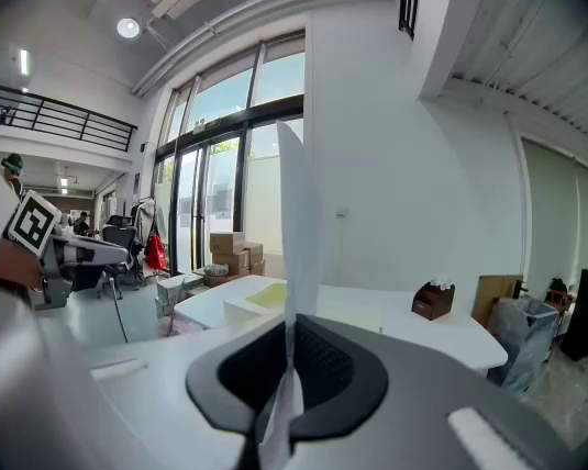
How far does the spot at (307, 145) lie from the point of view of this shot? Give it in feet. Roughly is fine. ~5 feet
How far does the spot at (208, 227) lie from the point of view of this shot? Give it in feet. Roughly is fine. ~8 feet
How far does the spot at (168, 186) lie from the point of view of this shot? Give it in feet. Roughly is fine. ~9 feet
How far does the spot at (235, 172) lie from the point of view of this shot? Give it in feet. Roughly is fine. ~7 feet
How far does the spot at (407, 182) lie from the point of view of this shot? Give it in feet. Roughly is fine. ~4 feet
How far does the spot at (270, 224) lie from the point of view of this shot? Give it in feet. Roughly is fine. ~7 feet
